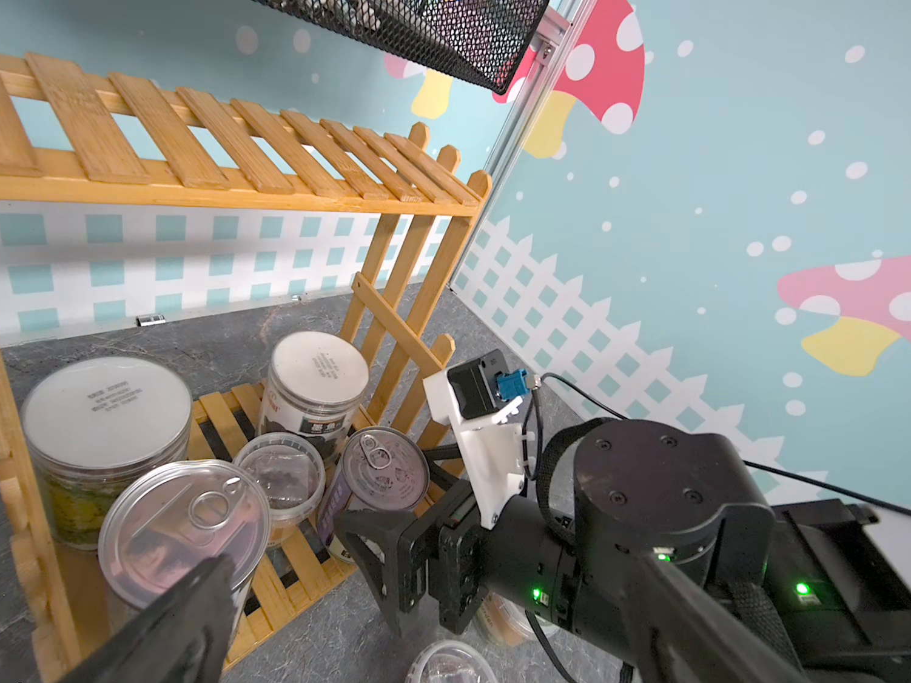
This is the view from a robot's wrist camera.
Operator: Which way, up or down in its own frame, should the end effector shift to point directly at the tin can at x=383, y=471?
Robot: Down
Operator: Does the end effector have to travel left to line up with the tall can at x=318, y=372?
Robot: Yes
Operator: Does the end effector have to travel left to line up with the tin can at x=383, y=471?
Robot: Yes
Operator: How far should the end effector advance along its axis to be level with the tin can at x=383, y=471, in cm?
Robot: 19 cm
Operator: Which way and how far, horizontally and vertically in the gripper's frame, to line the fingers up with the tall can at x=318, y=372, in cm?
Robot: Left 9 cm, down 8 cm
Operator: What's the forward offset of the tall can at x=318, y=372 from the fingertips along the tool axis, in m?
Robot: 0.24 m
